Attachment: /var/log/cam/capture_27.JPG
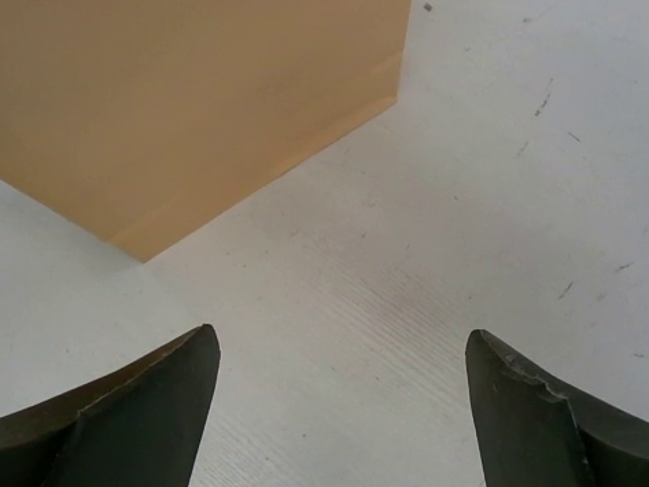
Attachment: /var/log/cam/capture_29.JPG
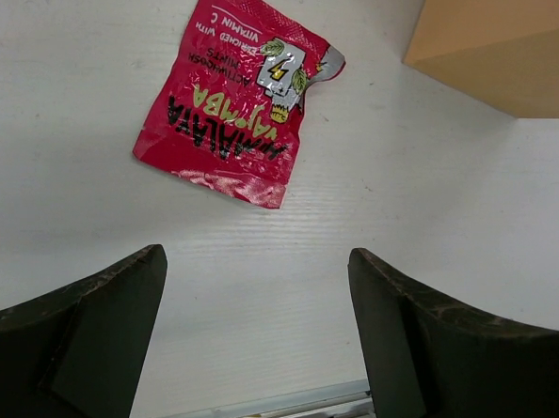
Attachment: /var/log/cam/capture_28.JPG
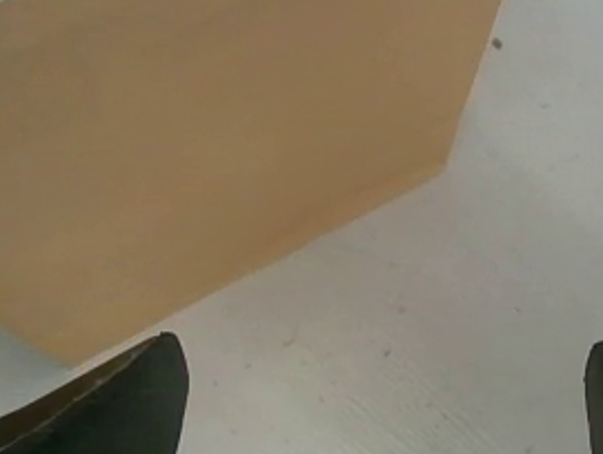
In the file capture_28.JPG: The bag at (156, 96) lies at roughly 24 centimetres from the camera.
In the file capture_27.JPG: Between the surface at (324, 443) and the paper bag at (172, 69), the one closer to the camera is the paper bag at (172, 69).
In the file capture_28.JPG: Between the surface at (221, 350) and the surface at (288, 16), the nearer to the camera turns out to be the surface at (288, 16).
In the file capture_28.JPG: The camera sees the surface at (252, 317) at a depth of 42 centimetres.
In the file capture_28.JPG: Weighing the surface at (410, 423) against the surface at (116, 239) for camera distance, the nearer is the surface at (116, 239).
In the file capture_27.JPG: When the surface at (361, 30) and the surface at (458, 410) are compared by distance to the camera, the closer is the surface at (361, 30).
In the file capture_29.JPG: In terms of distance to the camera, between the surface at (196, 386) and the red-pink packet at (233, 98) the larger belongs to the surface at (196, 386).
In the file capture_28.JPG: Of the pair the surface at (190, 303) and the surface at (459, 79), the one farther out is the surface at (190, 303).
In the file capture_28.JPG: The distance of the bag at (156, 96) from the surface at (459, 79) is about 16 centimetres.
